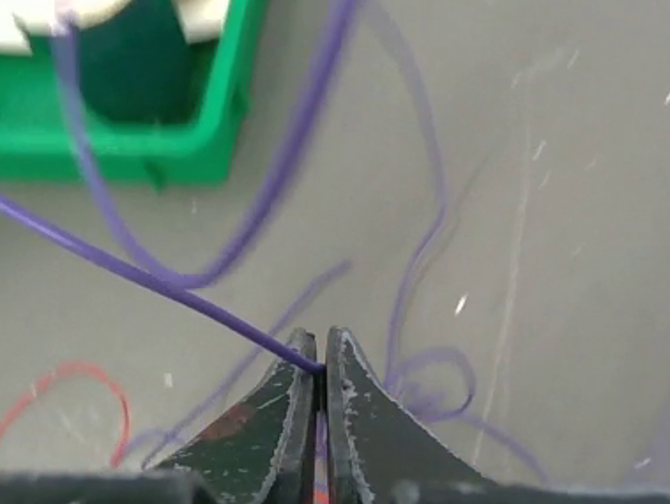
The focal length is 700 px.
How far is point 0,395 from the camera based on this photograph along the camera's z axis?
1.254ft

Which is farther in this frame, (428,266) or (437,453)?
(428,266)

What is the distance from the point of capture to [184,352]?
1.239ft

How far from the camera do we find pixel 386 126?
1.404 feet

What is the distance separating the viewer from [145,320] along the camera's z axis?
0.39 metres

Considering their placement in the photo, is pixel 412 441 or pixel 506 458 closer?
pixel 412 441

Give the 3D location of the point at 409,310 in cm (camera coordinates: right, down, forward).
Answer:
(4.0, 3.1, 37.0)

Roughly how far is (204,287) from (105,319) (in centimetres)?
5.9

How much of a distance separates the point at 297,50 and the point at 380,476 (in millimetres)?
424

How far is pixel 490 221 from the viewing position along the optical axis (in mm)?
387

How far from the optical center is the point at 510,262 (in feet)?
1.23

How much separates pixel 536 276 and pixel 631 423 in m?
0.09

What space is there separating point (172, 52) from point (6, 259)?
0.16m

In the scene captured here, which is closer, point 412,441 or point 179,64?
point 412,441

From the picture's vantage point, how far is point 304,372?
0.12 m

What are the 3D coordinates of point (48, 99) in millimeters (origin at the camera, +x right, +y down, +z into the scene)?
(-196, -104, 473)

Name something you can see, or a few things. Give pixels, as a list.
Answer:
- thin purple wire (184, 289)

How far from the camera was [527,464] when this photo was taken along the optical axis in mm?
325
